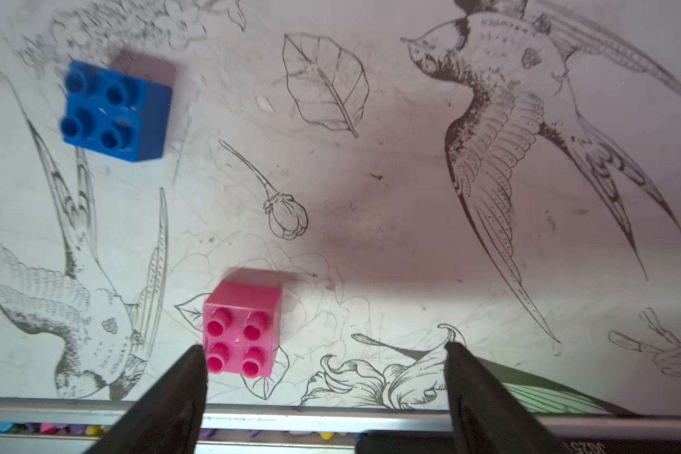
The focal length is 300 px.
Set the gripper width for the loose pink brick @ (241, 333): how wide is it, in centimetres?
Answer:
3.3 cm.
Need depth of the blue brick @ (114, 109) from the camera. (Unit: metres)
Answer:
0.120 m.
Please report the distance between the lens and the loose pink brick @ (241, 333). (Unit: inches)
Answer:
5.1 in.
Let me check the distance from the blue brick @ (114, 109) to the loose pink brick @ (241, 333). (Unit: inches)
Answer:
3.9 in.
